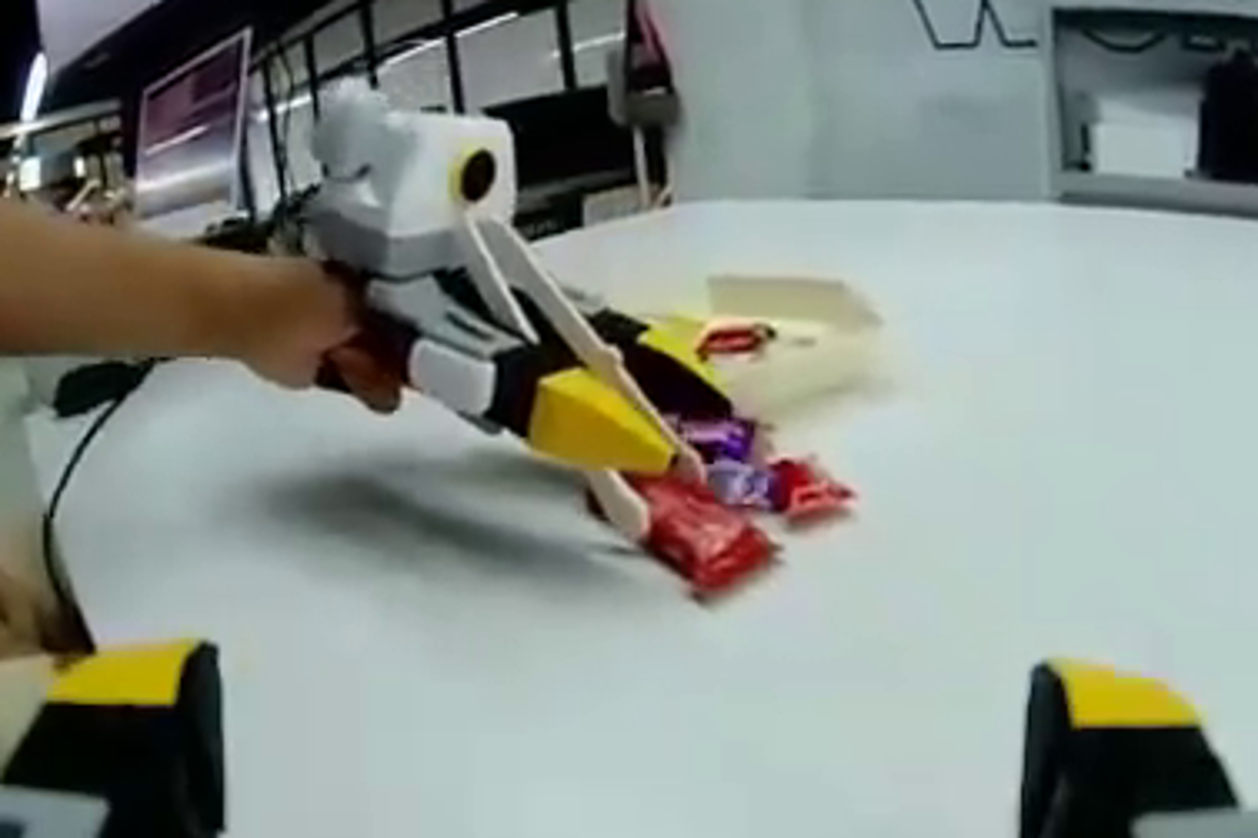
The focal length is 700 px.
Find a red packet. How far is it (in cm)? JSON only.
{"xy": [702, 539], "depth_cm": 23.3}
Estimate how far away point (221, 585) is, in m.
0.249
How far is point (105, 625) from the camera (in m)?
0.217
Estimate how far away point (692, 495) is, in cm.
25.6
